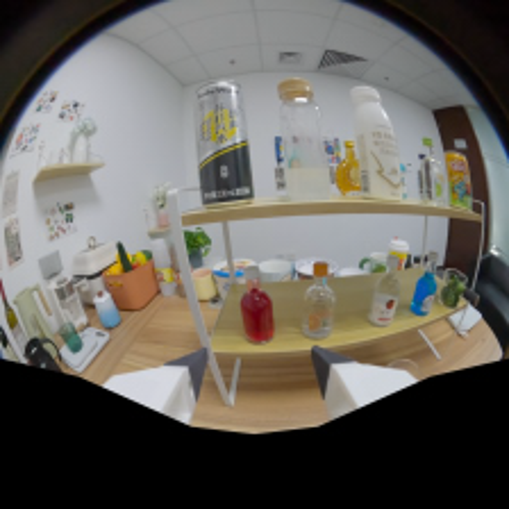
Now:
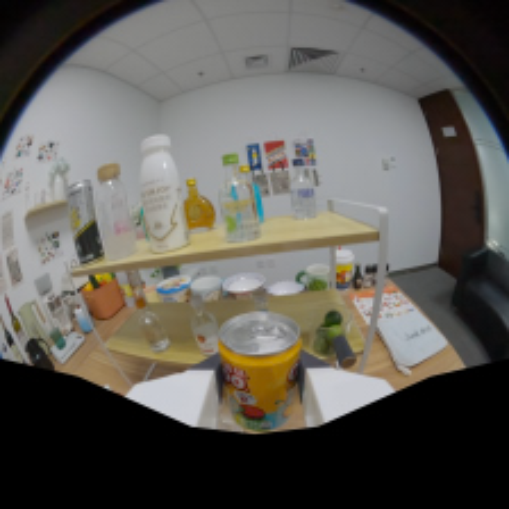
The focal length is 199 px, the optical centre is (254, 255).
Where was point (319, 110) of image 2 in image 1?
[345, 111]
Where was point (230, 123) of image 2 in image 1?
[258, 114]
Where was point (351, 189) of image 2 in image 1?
hidden
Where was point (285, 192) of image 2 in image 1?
hidden
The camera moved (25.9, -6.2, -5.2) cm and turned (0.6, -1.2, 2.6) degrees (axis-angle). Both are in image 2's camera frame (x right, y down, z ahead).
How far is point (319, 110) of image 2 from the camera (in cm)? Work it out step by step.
In image 1: (345, 111)
Lens distortion: too large to triangulate
Estimated depth ≈ 158.8 cm
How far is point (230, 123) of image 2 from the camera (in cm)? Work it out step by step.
In image 1: (258, 114)
Lens distortion: too large to triangulate
Estimated depth ≈ 171.0 cm
